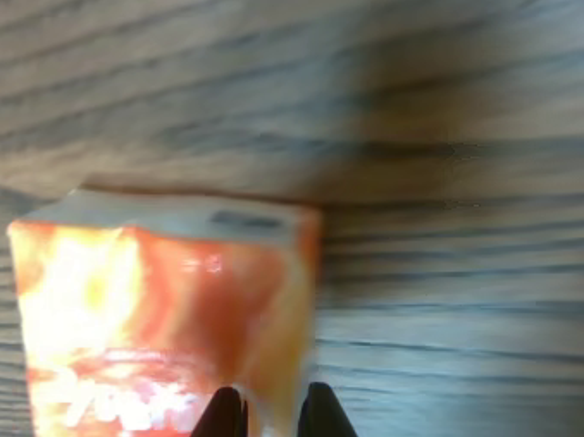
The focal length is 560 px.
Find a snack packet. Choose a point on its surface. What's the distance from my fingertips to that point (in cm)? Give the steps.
Where the fingertips would meet: pixel (256, 416), depth ≈ 9.5 cm
Snack packet: pixel (166, 277), depth ≈ 10.6 cm
Ahead = object depth - fingertip depth = 10.6 - 9.5 = 1.1 cm
Right of the fingertips ≈ -1.7 cm
Down from the fingertips ≈ -2.2 cm
Total distance = sqrt(ahead^2 + right^2 + down^2) = sqrt(1.1^2 + (-1.7)^2 + (-2.2)^2) = 3.0 cm
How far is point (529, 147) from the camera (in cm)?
9.5
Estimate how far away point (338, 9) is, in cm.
9.6
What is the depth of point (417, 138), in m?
0.099
